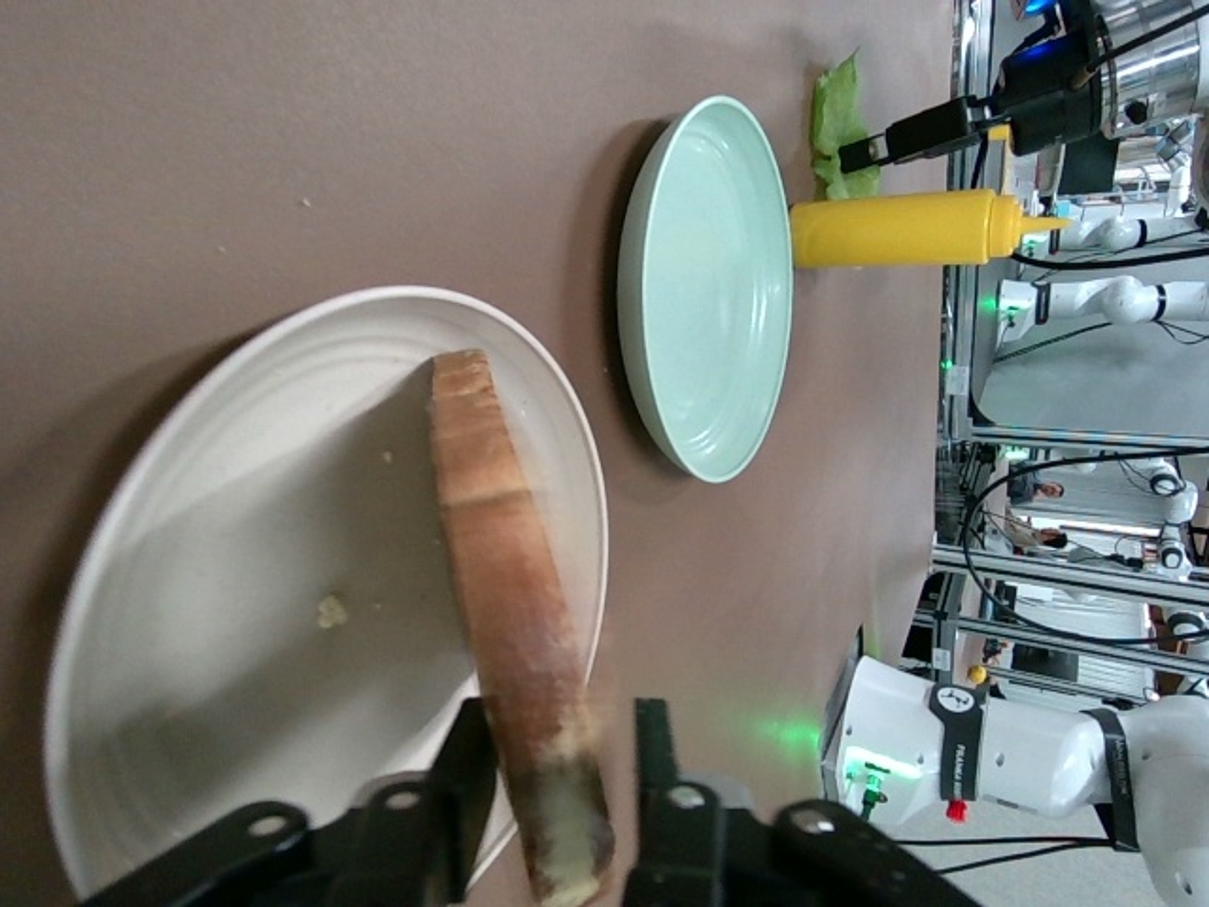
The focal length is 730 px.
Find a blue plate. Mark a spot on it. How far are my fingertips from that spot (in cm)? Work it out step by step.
Where the fingertips would meet: pixel (565, 738), depth: about 16.4 cm
Blue plate: pixel (707, 259), depth: about 41.1 cm
Forward = object depth - fingertip depth = 41.1 - 16.4 = 24.7 cm
Right of the fingertips: about 6.4 cm
Down from the fingertips: about -17.6 cm
Total distance = sqrt(forward^2 + right^2 + down^2) = sqrt(24.7^2 + 6.4^2 + (-17.6)^2) = 31.0 cm
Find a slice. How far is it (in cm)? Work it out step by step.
Position in the image: (505, 577)
Edges: (468, 641), (569, 615)
Size in pixels = sqrt((569 - 468)^2 + (641 - 615)^2) = 104 px
Actual size: about 2.1 cm
Depth = focal length * actual size / size in pixels = 730 * 2.1 / 104 = 14.7 cm
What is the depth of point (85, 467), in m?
0.160
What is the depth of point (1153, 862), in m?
0.681
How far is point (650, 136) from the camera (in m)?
0.356
